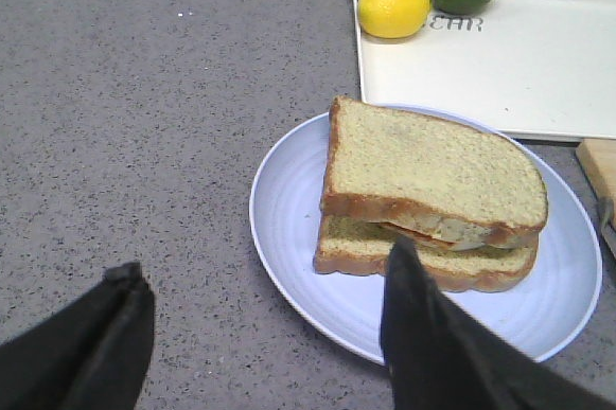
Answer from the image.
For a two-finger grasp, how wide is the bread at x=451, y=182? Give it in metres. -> 0.139
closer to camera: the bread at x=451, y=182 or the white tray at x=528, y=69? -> bread
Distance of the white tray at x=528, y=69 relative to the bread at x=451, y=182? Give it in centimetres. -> 26.5
